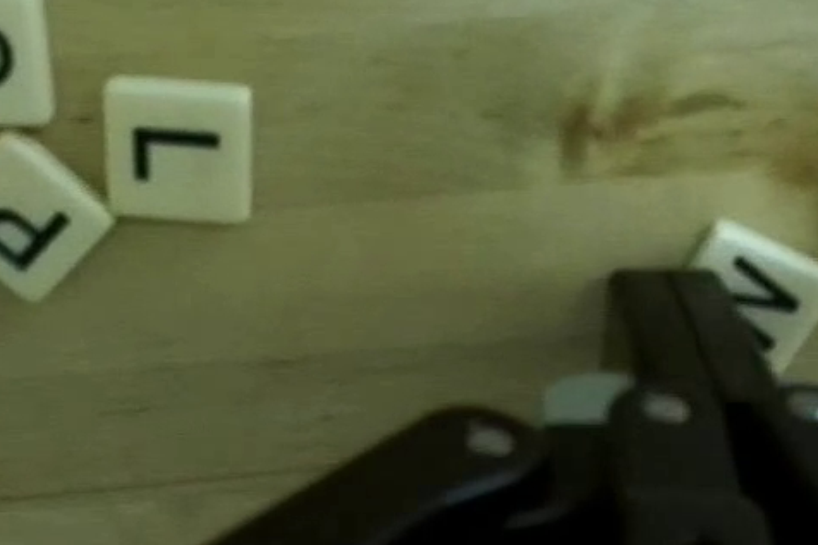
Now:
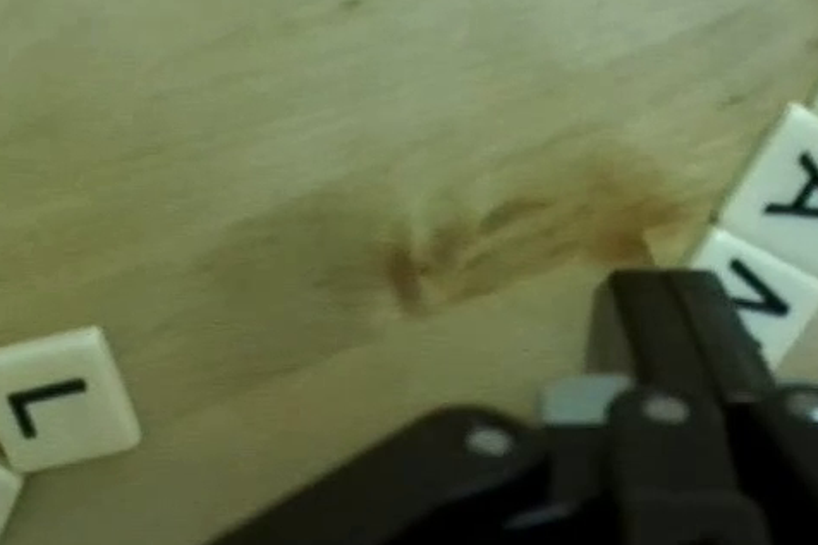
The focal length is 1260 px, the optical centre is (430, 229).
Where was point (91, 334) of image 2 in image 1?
[242, 92]
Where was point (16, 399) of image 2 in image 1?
[141, 135]
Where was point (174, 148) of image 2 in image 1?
out of view
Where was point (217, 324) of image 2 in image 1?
[370, 122]
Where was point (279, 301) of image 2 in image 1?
[441, 119]
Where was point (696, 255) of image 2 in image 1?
out of view
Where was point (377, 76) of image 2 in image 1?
out of view
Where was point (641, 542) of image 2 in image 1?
on the gripper
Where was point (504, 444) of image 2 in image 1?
on the gripper
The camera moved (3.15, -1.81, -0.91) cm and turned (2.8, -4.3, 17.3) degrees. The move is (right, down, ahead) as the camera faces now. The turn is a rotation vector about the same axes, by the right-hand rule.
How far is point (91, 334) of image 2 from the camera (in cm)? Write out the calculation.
In image 1: (242, 92)
Lens distortion: small
Without the rotation = (242, 92) rotated by (-2.8, 4.3, -17.3) degrees = (314, 201)
Disparity in x = 314 - 91 = 223 px
Pixels from centre = 314 - 430 = -116 px
Depth = (focal length * move right - pixels from centre * move ahead) / disparity = (1260 * 3.15 - (-116) * (-0.91)) / 223 = (3969 - 105.56) / 223 = 3863.44 / 223 = 17.3 cm
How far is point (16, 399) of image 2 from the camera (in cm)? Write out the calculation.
In image 1: (141, 135)
Lens distortion: small
Without the rotation = (141, 135) rotated by (-2.8, 4.3, -17.3) degrees = (232, 271)
Disparity in x = 232 - 16 = 216 px
Pixels from centre = 232 - 430 = -198 px
Depth = (focal length * move right - pixels from centre * move ahead) / disparity = (1260 * 3.15 - (-198) * (-0.91)) / 216 = (3969 - 180.18) / 216 = 3788.82 / 216 = 17.5 cm
